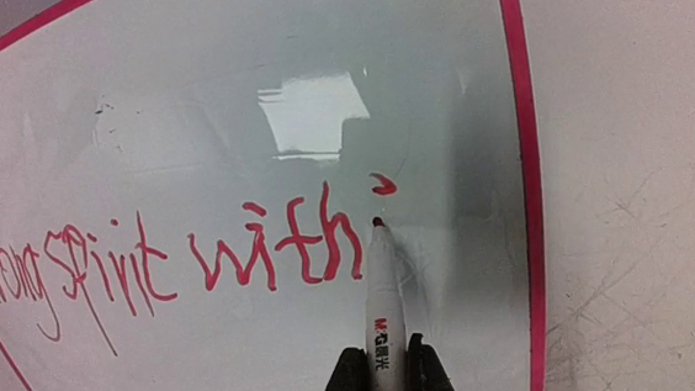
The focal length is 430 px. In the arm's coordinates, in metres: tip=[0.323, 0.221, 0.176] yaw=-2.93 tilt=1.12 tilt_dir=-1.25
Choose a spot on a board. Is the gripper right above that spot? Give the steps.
Board: at (247, 40)
Going straight down, the gripper lands at: (395, 363)
Offset right in the image ~ -0.040 m
Offset up in the image ~ 0.091 m
Image right, in the arm's axes = (cos(yaw), sin(yaw)) = (cos(-2.93), sin(-2.93)) = (-0.978, -0.210)
Image up, in the arm's axes = (-sin(yaw), cos(yaw)) = (0.210, -0.978)
Move = offset right * image right + offset up * image up = -0.040 * (-0.978, -0.210) + 0.091 * (0.210, -0.978) = (0.058, -0.081) m
New position = tip + move = (0.323, 0.221) + (0.058, -0.081) = (0.381, 0.140) m
Distance to move = sqrt(0.058**2 + (-0.081)**2) = 0.100 m
Lined up (within 0.02 m)? 0.100 >= 0.02, so no
